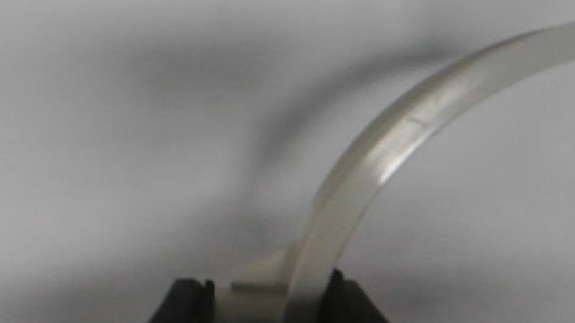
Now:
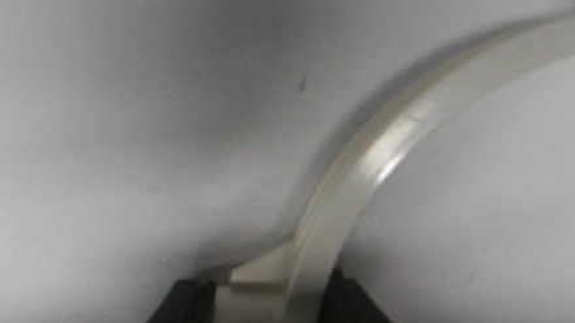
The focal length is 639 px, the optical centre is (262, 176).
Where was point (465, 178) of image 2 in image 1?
out of view
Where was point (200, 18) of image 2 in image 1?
[436, 57]
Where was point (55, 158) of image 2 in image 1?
[346, 144]
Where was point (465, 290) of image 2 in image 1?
out of view
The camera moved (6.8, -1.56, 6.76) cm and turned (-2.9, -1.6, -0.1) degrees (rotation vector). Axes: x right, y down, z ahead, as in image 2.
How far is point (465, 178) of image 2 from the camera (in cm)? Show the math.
Same point in image 1: out of view, so can't triangulate
Depth ≈ 12.9 cm
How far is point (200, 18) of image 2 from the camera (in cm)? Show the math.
Same point in image 1: (436, 57)
Lens distortion: small
Without the rotation = (436, 57) rotated by (2.9, 1.6, 0.1) degrees = (458, 22)
Parallax in x = 458 − 200 = 258 px
Pixels from centre = 458 − 262 = 196 px
Depth = (focal length × move right − pixels from centre × move ahead) ÷ parallax = (639 × 6.8 − 196 × 6.76) ÷ 258 = (4345.2 − 1324.96) ÷ 258 = 3020.24 ÷ 258 = 11.7 cm
